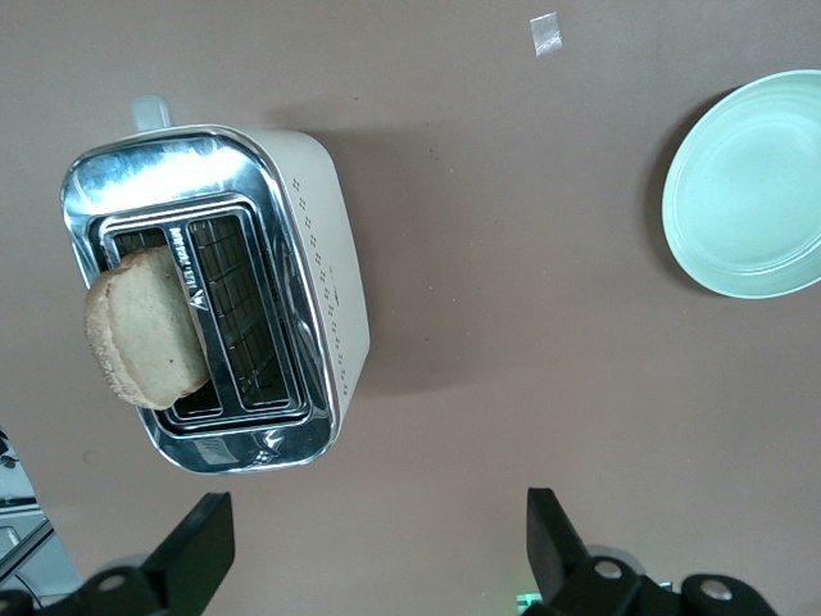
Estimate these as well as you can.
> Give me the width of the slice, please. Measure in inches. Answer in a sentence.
The width across the slice works out to 2.7 inches.
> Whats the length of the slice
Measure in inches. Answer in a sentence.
Taking its longest dimension, the slice measures about 3.8 inches.
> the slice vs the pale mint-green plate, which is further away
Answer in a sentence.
Ranking the slice and the pale mint-green plate by depth, the farther comes out as the pale mint-green plate.
